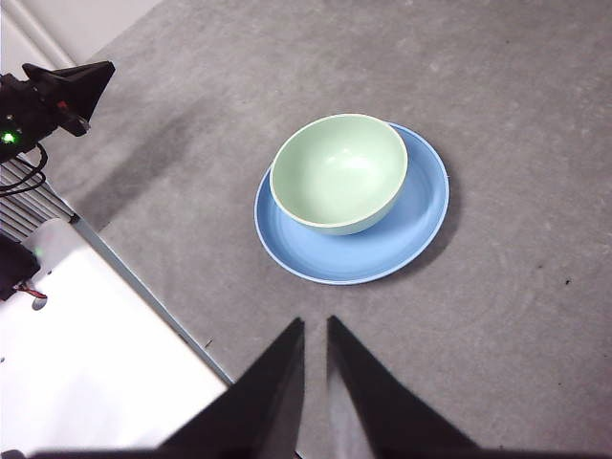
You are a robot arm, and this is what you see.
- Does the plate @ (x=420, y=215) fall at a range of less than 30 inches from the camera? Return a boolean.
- True
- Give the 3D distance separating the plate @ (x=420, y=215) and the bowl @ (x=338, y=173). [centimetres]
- Roughly 10.1 centimetres.
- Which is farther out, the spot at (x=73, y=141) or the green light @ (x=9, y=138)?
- The spot at (x=73, y=141).
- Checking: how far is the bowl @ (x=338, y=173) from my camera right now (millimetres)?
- Roughly 470 millimetres.
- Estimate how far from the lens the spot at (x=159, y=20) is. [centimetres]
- Roughly 73.8 centimetres.
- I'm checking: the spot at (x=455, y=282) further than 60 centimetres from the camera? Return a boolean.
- False
